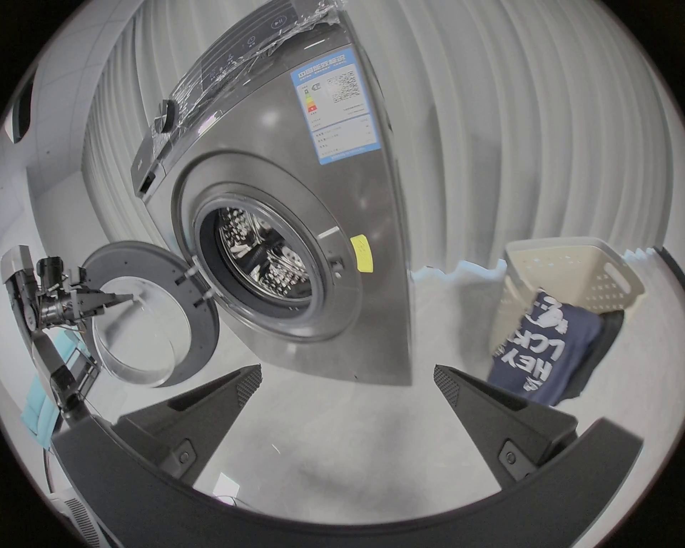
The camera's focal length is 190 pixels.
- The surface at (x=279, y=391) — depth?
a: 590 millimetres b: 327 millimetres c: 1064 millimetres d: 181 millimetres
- a
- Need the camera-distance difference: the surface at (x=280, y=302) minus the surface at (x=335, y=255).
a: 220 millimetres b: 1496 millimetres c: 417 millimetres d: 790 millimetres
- a
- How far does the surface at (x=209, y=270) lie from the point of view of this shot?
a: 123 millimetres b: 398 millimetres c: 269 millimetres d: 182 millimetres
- b
